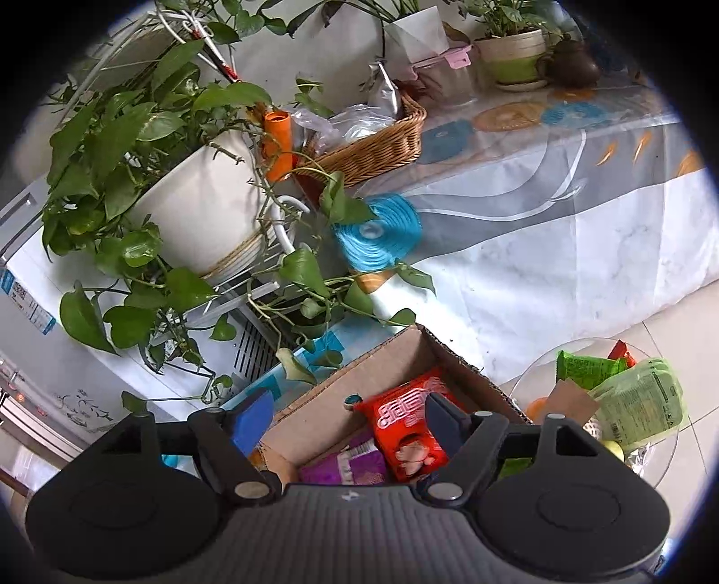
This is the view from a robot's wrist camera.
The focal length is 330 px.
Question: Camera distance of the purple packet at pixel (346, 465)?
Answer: 268 mm

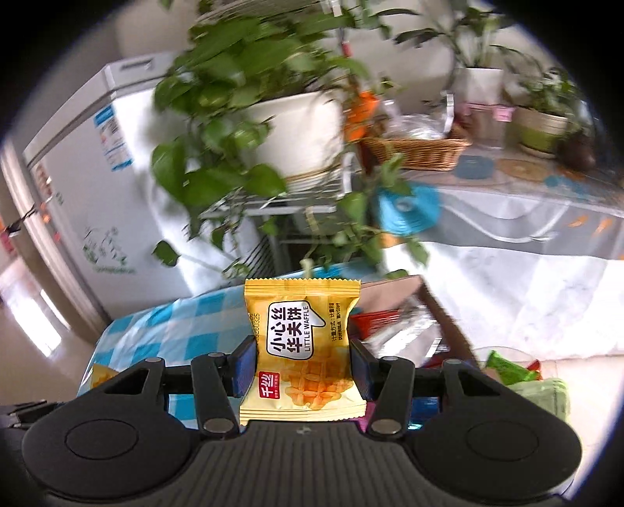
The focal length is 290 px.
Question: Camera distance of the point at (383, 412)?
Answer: 61 mm

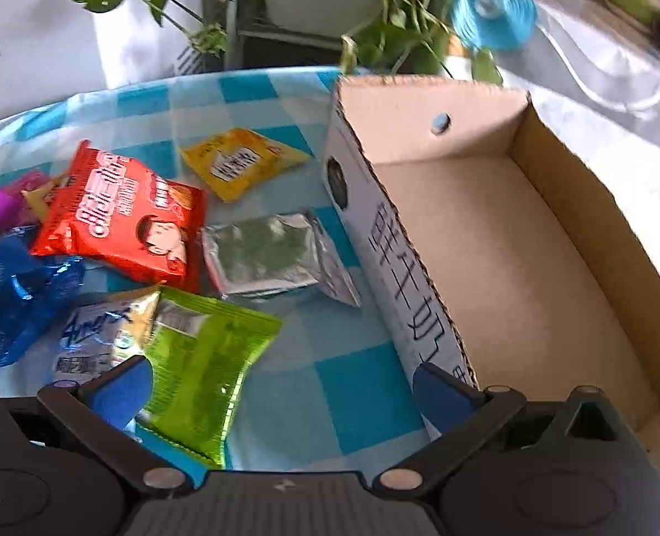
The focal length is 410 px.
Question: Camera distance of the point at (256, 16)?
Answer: 578 mm

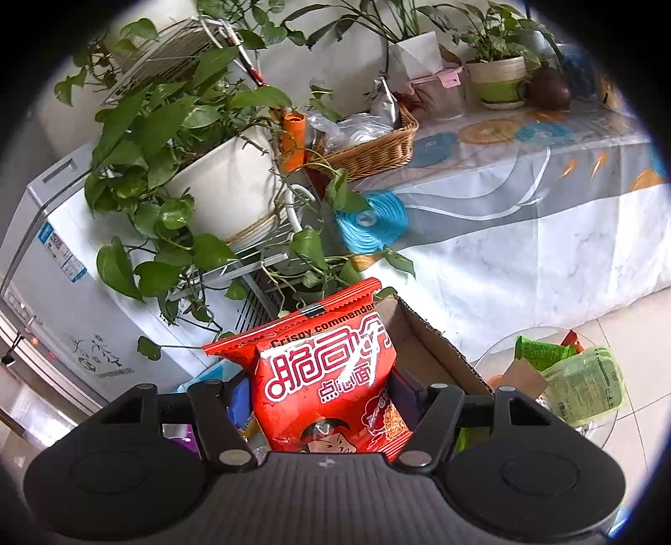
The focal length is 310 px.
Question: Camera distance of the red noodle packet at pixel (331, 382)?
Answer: 116 mm

